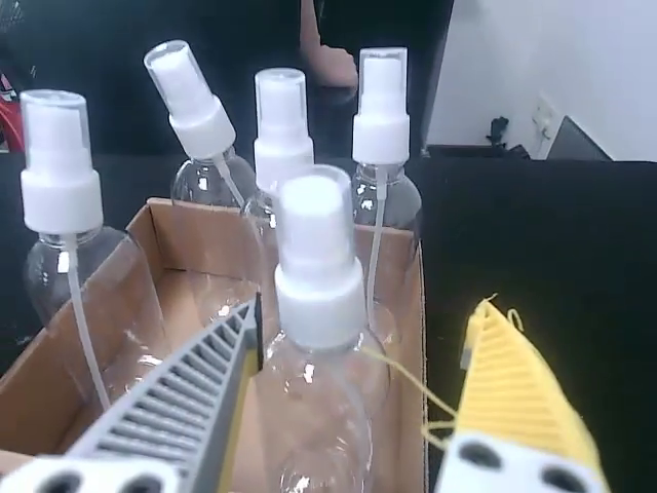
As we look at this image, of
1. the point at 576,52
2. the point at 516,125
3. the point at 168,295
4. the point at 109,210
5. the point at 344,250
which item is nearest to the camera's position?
the point at 344,250

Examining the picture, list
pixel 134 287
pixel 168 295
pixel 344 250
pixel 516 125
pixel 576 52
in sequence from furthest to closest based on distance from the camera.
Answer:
pixel 516 125
pixel 576 52
pixel 168 295
pixel 134 287
pixel 344 250

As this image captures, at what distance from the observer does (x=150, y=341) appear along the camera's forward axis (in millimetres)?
193

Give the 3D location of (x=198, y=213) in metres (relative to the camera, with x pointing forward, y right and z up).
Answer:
(0.211, -0.053, 0.012)

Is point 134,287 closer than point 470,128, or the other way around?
point 134,287

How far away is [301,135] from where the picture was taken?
6.63 inches

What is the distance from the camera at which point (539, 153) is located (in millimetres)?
1398

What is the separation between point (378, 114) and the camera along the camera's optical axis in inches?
6.82

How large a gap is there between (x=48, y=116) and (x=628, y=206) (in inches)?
16.89

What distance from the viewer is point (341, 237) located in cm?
10.8

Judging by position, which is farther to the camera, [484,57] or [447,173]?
[484,57]

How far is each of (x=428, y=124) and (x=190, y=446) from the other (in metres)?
1.681

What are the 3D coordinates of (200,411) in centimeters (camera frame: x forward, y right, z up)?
(8.7, -2.1, -3.2)

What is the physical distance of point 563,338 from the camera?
286 mm

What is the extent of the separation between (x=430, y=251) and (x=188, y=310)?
0.589 ft

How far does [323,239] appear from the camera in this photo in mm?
106

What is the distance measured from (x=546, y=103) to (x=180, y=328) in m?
1.381

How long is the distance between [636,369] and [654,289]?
3.23 inches

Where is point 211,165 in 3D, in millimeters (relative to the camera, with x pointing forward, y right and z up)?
(197, -44, 31)

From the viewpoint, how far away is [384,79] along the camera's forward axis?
0.167m

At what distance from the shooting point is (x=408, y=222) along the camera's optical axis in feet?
0.653

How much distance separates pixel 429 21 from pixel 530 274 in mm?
1287

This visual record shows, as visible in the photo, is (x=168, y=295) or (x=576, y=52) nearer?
(x=168, y=295)
